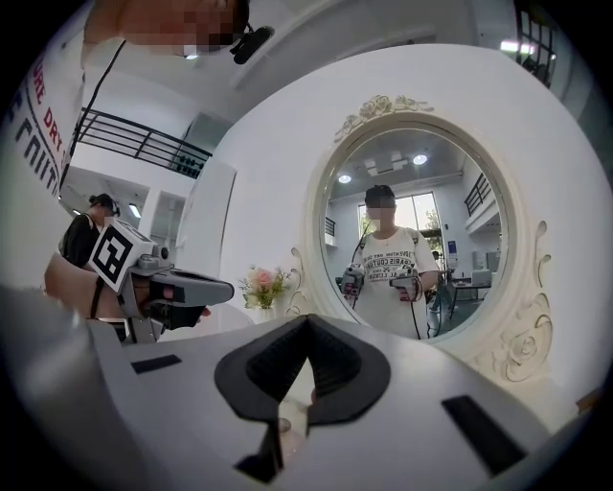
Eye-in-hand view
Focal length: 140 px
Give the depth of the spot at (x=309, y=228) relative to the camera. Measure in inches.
approximately 16.1 inches
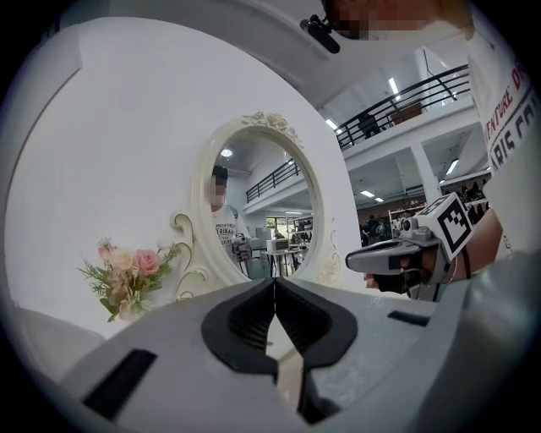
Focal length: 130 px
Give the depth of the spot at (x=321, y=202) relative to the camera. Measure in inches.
approximately 22.1 inches
